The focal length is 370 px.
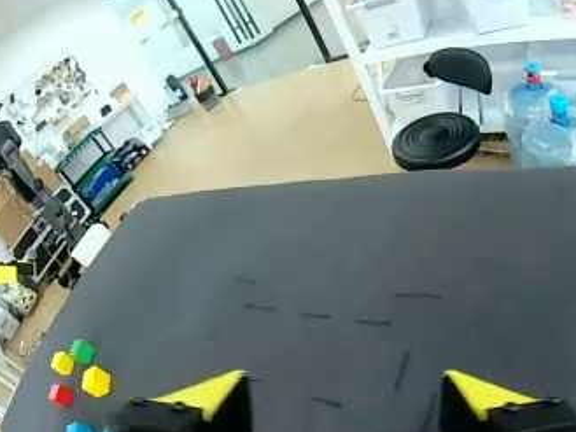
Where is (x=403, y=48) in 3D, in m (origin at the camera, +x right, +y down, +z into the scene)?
(0.433, -0.685, 1.326)

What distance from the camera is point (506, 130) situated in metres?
1.14

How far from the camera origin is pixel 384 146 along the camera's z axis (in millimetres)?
1915

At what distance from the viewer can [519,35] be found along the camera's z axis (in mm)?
1026

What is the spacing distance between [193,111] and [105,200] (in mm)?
1560

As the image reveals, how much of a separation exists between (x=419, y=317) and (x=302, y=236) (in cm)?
20.1

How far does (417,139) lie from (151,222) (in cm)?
89.7

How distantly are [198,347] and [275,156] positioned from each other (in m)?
2.09

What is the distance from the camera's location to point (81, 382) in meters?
0.49

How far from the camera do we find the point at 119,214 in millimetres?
3226

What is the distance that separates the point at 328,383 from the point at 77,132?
14.494ft

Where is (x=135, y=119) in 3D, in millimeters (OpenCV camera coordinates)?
(-1946, -1212, 4285)

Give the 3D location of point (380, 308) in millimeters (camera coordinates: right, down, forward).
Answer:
(85, 87, 330)

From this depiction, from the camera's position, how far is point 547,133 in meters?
0.87

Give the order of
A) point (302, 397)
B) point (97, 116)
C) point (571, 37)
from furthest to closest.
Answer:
point (97, 116), point (571, 37), point (302, 397)

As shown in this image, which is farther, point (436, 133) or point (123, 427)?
point (436, 133)

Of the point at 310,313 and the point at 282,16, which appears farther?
the point at 282,16

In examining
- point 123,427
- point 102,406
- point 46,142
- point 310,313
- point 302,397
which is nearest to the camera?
point 123,427

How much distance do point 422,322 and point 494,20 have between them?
1246mm

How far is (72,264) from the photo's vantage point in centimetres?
271.9

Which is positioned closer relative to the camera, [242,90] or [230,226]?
[230,226]

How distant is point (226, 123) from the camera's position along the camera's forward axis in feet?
11.30

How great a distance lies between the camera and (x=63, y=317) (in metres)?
0.68
